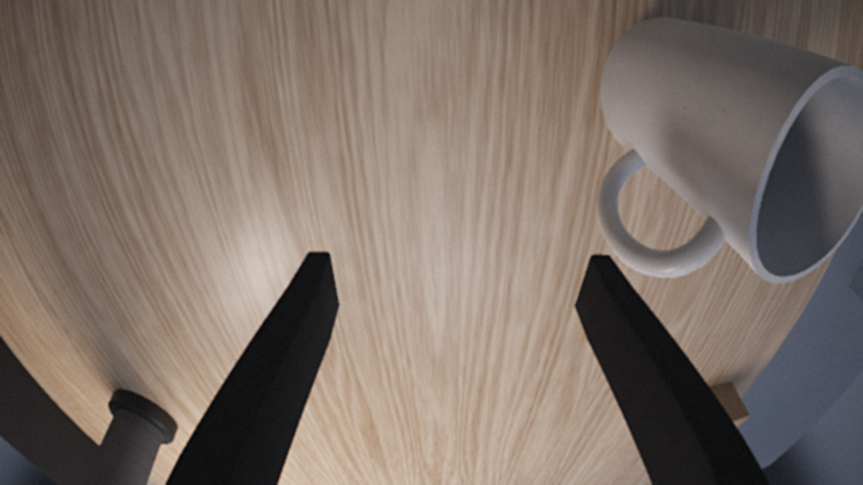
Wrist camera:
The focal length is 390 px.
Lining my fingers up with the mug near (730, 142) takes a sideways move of eight centimetres right.
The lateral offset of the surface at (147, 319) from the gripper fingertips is twenty-four centimetres left.
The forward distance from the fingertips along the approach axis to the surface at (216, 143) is nine centimetres.
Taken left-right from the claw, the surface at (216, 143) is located twelve centimetres left.
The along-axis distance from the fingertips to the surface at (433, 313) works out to nine centimetres.
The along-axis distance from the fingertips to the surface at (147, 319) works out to eight centimetres.
